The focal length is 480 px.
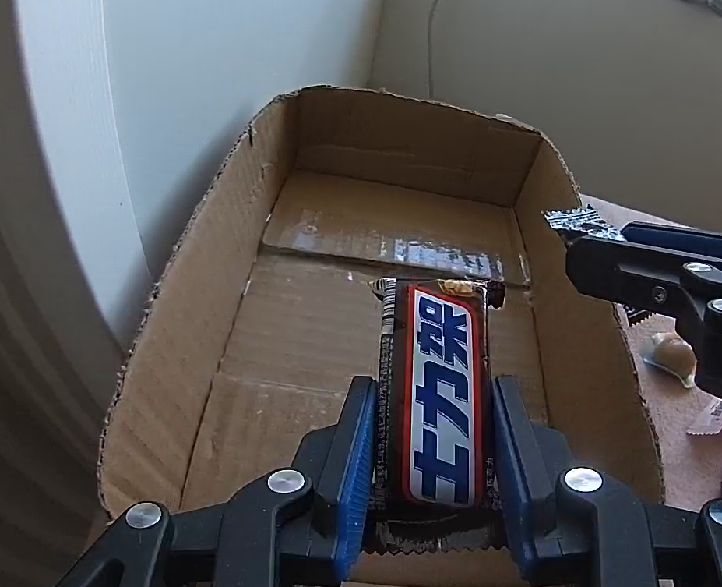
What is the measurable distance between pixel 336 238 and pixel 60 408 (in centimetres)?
19.7

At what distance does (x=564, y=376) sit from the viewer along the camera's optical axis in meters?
0.203

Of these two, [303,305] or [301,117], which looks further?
[301,117]

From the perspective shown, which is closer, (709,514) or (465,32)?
(709,514)

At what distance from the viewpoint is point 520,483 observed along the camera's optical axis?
78mm

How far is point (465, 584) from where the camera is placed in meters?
0.152

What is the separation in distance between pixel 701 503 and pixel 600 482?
176 millimetres

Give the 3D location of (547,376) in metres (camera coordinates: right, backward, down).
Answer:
(0.089, -0.218, 0.041)

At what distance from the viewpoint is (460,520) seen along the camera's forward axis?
3.83 inches

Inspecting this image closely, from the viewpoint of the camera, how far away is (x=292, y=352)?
0.219 meters

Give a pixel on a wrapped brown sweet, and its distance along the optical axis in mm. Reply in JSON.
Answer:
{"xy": [670, 354], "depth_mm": 229}

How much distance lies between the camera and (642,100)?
61.9cm

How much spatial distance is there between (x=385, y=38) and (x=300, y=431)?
64.5 centimetres

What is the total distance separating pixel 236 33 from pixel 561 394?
0.782 feet

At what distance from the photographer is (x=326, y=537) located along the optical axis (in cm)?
7.4

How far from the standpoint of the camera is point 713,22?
19.54 inches

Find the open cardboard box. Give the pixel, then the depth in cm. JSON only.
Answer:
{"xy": [179, 295], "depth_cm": 17.0}

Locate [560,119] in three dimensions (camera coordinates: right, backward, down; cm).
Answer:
(31.0, -67.5, -27.5)

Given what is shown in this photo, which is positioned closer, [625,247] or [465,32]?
[625,247]
